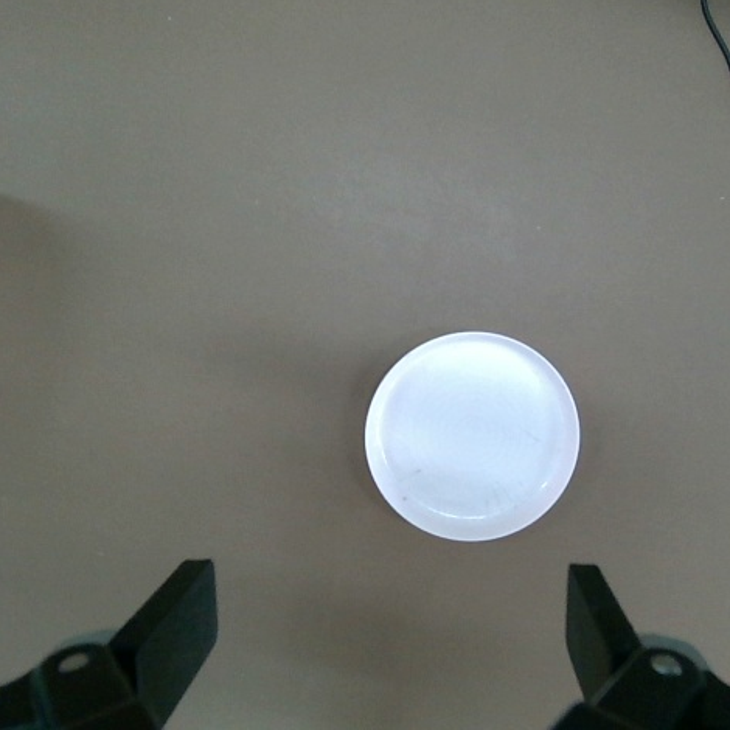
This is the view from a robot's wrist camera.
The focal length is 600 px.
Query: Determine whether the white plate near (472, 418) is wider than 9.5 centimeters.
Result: Yes.
